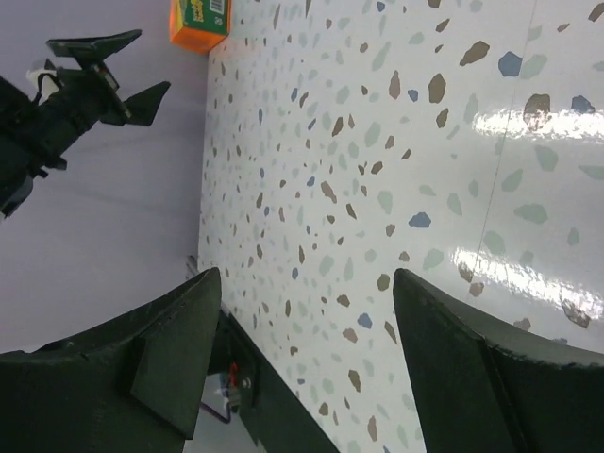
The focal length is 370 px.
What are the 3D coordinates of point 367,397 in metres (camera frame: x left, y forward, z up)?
(-0.049, 0.310, -0.139)

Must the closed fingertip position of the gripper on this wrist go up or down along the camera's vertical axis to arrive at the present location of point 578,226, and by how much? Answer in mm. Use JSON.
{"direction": "up", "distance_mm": 21}

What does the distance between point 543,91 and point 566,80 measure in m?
0.011

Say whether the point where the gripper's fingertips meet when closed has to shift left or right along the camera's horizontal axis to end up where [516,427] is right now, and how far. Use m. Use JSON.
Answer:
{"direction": "right", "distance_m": 0.038}

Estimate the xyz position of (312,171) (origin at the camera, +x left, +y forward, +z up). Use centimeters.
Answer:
(-0.3, 37.6, 6.2)

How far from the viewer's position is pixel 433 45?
0.245 meters

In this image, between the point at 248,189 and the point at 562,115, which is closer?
the point at 562,115

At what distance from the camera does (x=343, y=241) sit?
0.335 meters

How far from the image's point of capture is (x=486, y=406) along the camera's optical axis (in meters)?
0.071

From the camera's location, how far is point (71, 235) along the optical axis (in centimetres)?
66.8

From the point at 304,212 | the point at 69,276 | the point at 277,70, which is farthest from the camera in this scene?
the point at 69,276

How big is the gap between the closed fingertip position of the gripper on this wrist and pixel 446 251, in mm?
128

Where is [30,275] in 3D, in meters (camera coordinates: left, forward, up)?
(0.497, 0.653, -0.076)

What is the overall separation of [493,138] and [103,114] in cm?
51.3

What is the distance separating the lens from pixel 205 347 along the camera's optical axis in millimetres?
125

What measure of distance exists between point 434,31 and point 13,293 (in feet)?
2.518

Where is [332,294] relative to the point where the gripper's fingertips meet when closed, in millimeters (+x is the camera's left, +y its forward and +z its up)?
(-23, 201, -41)

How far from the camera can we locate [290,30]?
40.8 centimetres

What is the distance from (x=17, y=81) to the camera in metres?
0.572

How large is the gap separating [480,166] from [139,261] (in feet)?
2.271

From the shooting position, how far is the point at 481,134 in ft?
0.711

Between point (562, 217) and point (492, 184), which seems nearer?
point (562, 217)

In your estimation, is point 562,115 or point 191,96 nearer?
point 562,115

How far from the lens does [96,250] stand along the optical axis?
697 mm

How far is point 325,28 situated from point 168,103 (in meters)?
0.440

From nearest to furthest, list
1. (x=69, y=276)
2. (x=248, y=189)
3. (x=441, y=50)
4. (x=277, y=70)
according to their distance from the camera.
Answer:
1. (x=441, y=50)
2. (x=277, y=70)
3. (x=248, y=189)
4. (x=69, y=276)

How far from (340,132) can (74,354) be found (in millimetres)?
301
